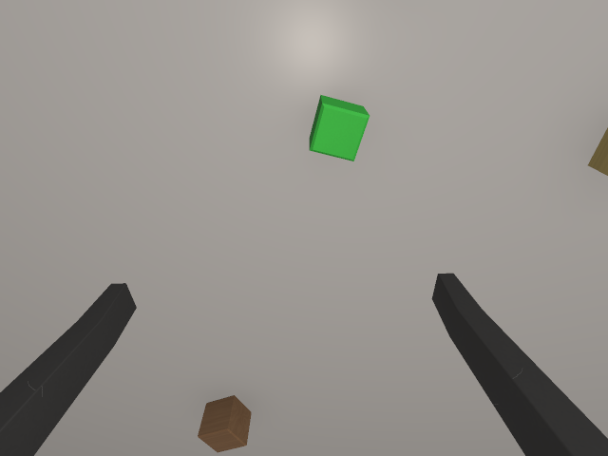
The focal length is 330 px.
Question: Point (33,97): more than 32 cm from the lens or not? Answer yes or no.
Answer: no

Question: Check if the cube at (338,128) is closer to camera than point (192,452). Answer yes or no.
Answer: yes

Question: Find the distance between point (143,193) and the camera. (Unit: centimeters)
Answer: 19.9 cm

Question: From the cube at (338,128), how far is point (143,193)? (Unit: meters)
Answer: 0.125 m

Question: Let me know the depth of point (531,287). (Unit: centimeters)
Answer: 23.7 cm

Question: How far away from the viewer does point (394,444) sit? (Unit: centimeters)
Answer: 35.9 cm

